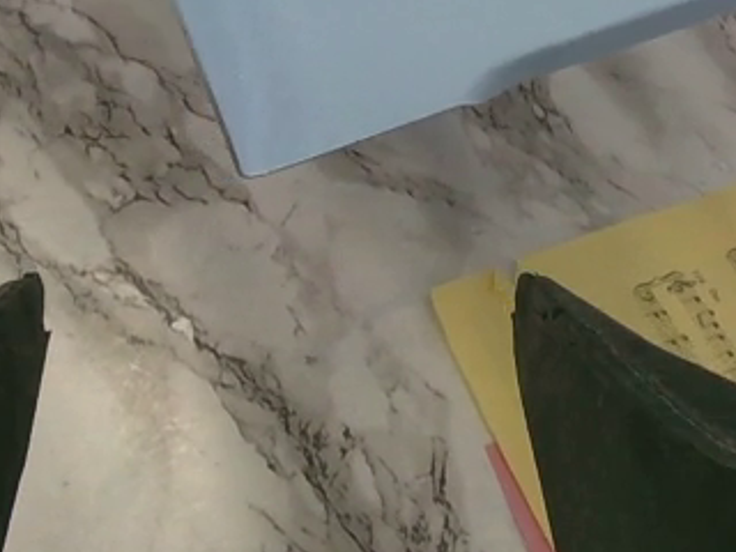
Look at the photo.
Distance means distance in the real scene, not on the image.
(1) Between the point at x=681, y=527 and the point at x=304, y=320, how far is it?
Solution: Around 23.4 centimetres.
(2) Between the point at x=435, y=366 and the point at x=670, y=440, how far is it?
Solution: Around 22.5 centimetres.
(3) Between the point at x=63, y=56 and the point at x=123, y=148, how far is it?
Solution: Around 5.3 centimetres.
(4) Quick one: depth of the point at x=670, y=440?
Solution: The depth is 8.7 centimetres.
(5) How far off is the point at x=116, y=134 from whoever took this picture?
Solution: About 33.9 centimetres.
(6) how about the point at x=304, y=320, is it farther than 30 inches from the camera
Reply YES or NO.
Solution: NO
